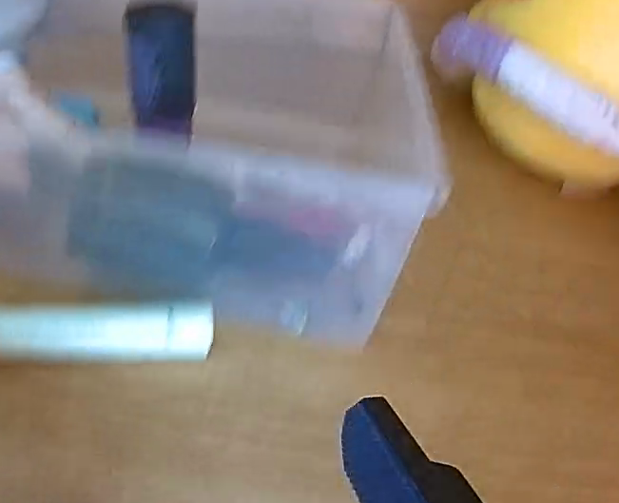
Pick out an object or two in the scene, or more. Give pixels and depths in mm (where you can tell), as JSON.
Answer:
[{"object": "yellow plush chick", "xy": [609, 43], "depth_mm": 235}, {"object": "clear plastic bin", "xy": [424, 138]}, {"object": "pale green tube", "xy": [63, 333], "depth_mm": 181}]

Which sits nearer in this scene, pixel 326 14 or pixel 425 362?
pixel 425 362

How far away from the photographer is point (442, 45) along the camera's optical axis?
0.300m

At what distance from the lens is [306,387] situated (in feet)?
0.651

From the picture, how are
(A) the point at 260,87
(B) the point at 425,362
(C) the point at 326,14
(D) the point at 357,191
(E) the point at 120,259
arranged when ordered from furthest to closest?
(A) the point at 260,87 > (C) the point at 326,14 > (B) the point at 425,362 > (E) the point at 120,259 > (D) the point at 357,191

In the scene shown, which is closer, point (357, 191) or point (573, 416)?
point (357, 191)

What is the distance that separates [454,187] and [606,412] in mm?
138

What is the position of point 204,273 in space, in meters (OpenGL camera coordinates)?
(-0.035, -0.007, -0.193)

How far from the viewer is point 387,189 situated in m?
0.163

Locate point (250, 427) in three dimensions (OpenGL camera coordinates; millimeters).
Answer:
(-17, -56, -183)

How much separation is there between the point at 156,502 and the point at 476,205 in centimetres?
20.9

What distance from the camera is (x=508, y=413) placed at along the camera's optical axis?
0.204 meters

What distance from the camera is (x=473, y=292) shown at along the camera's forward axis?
0.807ft

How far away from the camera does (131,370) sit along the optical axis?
0.190m

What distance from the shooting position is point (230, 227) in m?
0.177

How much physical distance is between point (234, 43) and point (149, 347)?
0.175 meters

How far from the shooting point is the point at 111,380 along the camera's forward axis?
0.185m

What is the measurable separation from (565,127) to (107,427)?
218 mm
